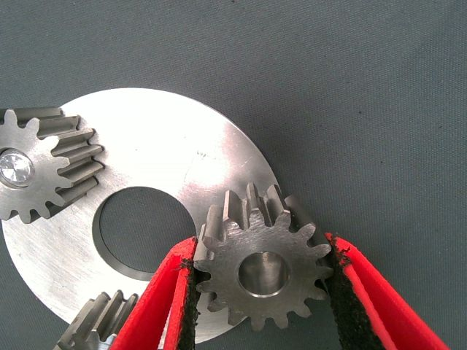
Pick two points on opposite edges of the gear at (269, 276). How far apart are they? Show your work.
True span ≈ 4.5 cm
Opposite edges: (208, 211), (307, 316)
Span in the image = √((307 - 208)² + (316 - 211)²) = 144 px
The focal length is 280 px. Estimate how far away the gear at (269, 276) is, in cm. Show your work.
Distance = focal length · true span / span in the image = 280 · 4.5 / 144 = 8.8 cm
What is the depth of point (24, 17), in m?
0.117
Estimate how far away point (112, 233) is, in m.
0.141
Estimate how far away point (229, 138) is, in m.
0.122
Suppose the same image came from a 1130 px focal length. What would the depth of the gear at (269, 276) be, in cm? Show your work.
Distance = focal length · true span / span in the image = 1130 · 4.5 / 144 = 35.3 cm
